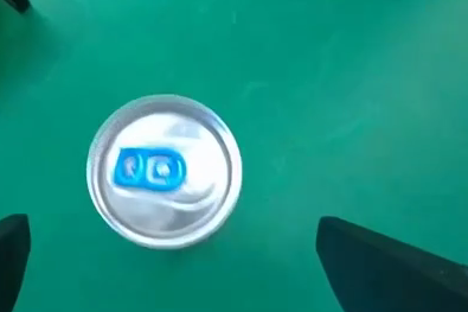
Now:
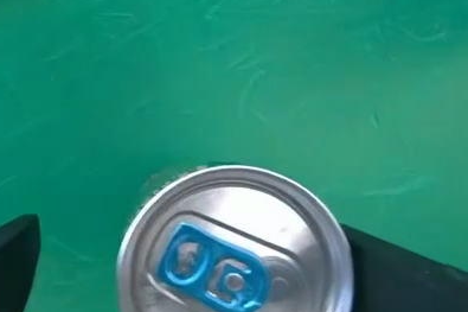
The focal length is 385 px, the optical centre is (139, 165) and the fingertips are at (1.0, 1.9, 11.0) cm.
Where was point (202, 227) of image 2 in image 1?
[132, 145]
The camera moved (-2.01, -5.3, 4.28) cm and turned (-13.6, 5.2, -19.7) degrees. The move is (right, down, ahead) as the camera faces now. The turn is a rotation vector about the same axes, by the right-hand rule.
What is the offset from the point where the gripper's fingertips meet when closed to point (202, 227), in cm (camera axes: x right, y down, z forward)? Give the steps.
Same point in image 1: (132, 145)
Lens distortion: small
Without the rotation = (132, 145) rotated by (13.6, -5.2, 19.7) degrees = (120, 44)
Disparity in y = 44 - 227 = -183 px
Pixels from centre = 44 - 165 = -121 px
Depth = (focal length * move down - pixels from centre * move ahead) / disparity = (385 * (-5.3) - (-121) * 4.28) / (-183) = (-2040.5 - (-517.88)) / (-183) = -1522.62 / (-183) = 8.3 cm
Right of the camera = (x - centre x) * depth / focal length = (202 - 139) * 8.3 / 385 = 1.4 cm
Down from the camera = (y - centre y) * depth / focal length = (227 - 165) * 8.3 / 385 = 1.3 cm
From the fingertips = (right, down, depth) - fingertips = (1.4, 1.3, 8.3) - (1.0, 1.9, 11.0) = (0.4, -0.6, -2.7) cm
Between the fingers? maybe
